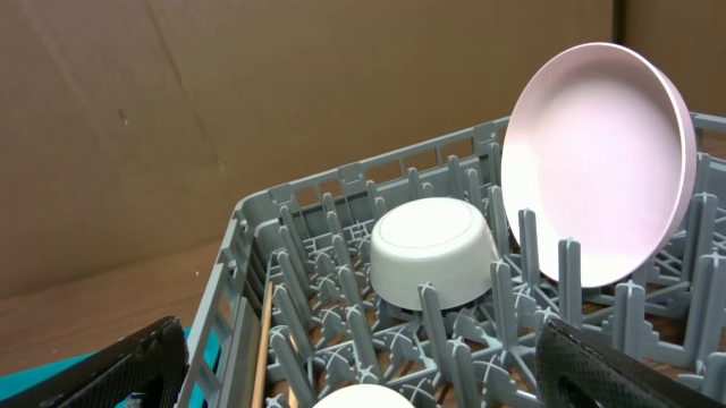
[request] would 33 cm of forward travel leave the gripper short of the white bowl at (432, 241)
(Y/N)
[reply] N
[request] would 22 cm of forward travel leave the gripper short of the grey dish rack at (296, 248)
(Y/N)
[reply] Y
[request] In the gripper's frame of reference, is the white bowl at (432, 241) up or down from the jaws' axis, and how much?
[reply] 7.5 cm down
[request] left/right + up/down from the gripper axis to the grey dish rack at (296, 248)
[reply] 8.2 cm left, 17.4 cm down
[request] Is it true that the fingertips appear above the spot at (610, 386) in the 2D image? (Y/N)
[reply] Y
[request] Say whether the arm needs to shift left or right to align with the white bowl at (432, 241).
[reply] Right
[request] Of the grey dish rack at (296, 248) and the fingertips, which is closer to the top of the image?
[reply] The grey dish rack at (296, 248)
